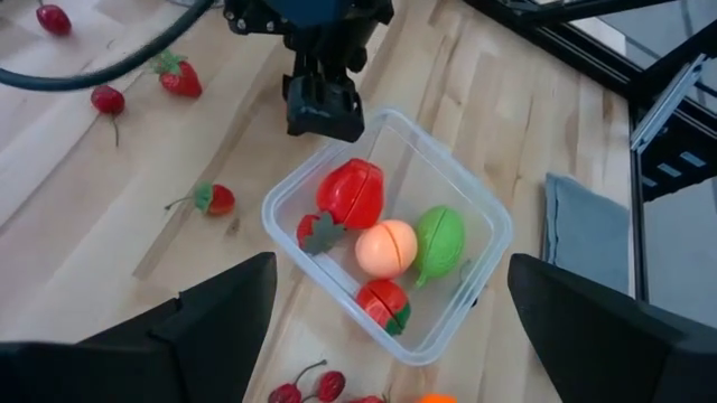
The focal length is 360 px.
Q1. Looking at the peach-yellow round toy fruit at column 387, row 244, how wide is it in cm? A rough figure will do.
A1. about 5 centimetres

